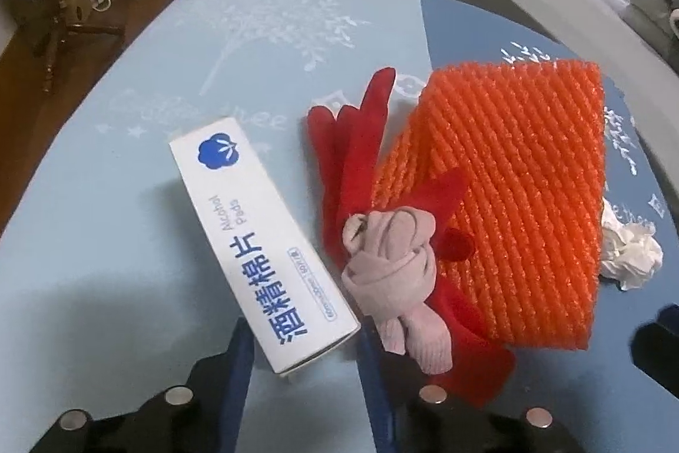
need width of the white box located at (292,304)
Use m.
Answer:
approximately 0.030 m
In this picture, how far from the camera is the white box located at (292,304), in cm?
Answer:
approximately 11.5 cm
